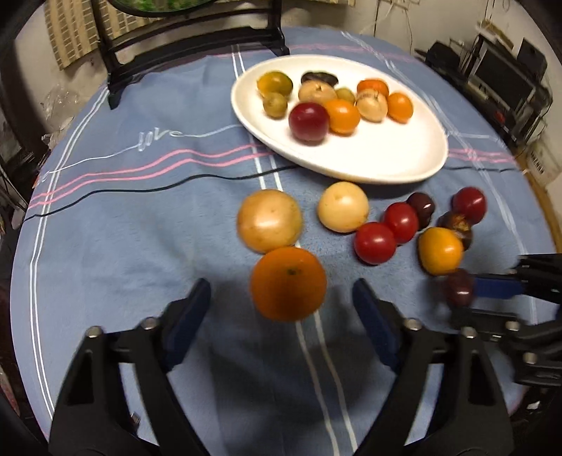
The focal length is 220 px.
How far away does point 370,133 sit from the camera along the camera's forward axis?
0.696 feet

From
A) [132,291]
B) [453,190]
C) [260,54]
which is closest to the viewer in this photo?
[132,291]

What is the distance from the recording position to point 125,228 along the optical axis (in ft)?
0.50

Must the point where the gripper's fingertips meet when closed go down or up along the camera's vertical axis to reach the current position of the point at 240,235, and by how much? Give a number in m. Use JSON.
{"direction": "up", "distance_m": 0.026}

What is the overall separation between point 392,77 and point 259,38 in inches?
10.69

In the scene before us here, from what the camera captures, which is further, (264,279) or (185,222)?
(185,222)

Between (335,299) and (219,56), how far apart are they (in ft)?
1.52

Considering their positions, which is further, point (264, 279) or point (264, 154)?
point (264, 154)

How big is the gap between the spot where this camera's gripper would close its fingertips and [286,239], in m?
0.03

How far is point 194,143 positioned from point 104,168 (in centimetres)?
12.1

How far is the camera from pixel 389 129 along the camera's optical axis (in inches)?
8.62

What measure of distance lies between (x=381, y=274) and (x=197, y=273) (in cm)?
13.4

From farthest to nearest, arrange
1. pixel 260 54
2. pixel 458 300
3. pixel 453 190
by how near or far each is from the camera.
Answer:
pixel 260 54, pixel 453 190, pixel 458 300

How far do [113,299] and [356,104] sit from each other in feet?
1.01

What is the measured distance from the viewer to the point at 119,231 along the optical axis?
0.15 meters

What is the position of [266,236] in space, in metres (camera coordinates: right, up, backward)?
(-0.009, -0.009, -0.135)

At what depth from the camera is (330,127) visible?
0.683ft

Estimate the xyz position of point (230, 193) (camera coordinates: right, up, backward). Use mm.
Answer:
(-41, 23, -172)

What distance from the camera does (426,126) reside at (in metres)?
0.21

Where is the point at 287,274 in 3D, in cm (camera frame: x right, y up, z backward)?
(0.3, -2.8, -11.2)

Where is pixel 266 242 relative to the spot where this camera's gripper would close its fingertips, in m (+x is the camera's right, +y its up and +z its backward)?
(-0.009, 0.022, -0.006)

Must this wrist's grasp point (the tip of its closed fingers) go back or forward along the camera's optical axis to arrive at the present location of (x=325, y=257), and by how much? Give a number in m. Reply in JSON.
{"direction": "forward", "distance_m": 0.023}

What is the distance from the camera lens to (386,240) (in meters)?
0.13

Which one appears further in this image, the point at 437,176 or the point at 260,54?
the point at 260,54

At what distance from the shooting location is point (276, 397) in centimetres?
10.3

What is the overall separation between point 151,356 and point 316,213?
0.483 ft

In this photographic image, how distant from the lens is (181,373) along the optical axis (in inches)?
4.22
